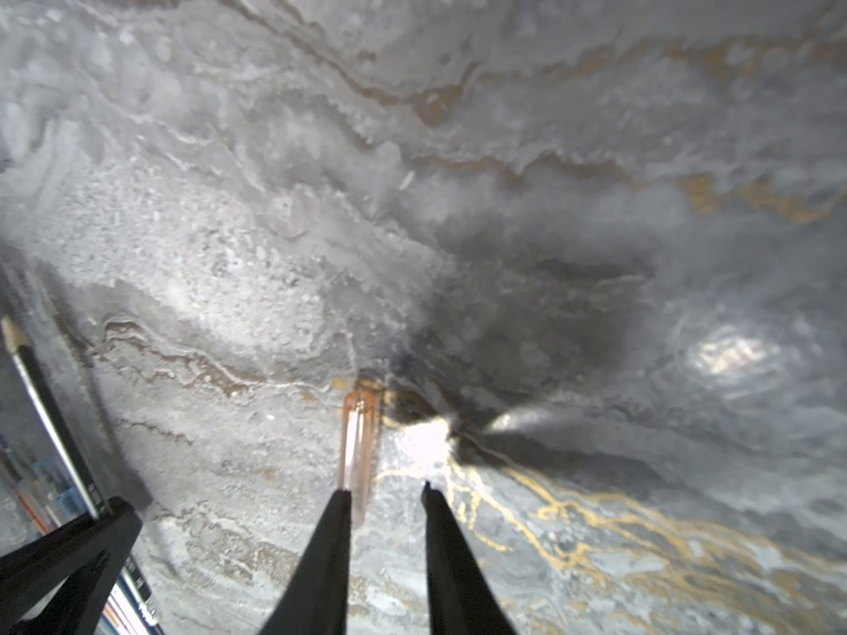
Only counting the approach direction, the brown translucent cover at [361, 402] is forward of the fingertip plane by twenty-four millimetres.
The left-right offset of the brown translucent cover at [361, 402] with respect to the end effector is eleven millimetres left.
In the end effector frame, the vertical misalignment between the approach axis and the brown translucent cover at [361, 402] is fifteen millimetres up.
